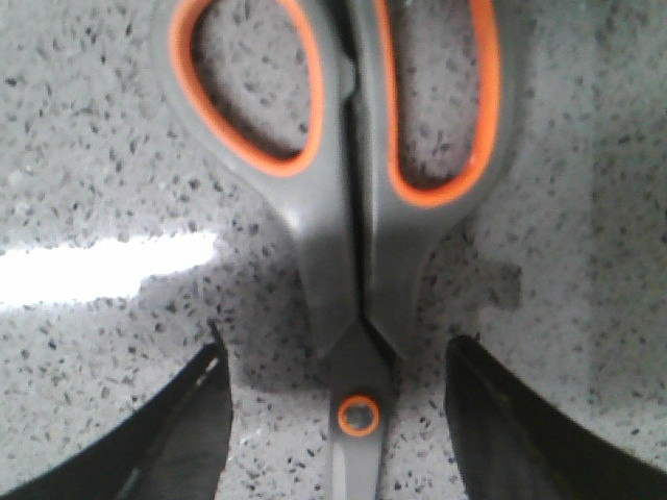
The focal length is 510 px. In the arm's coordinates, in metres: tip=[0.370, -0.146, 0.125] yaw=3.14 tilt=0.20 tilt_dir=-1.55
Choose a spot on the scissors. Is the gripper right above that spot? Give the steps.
Scissors: at (365, 228)
Going straight down, the gripper lands at: (340, 361)
Gap right in the picture ≈ 0.007 m
Gap up in the picture ≈ 0.033 m
Picture right, in the arm's axes = (cos(yaw), sin(yaw)) = (cos(3.14), sin(3.14)) = (-1.000, 0.002)
Picture up, in the arm's axes = (-sin(yaw), cos(yaw)) = (-0.002, -1.000)
Move = gap right * picture right + gap up * picture up = 0.007 * (-1.000, 0.002) + 0.033 * (-0.002, -1.000) = (-0.007, -0.033) m
New position = tip + move = (0.370, -0.146) + (-0.007, -0.033) = (0.363, -0.179) m
Length of the move = sqrt((-0.007)^2 + (-0.033)^2) = 0.034 m
Lined up (within 0.02 m)? 0.034 >= 0.02, so no
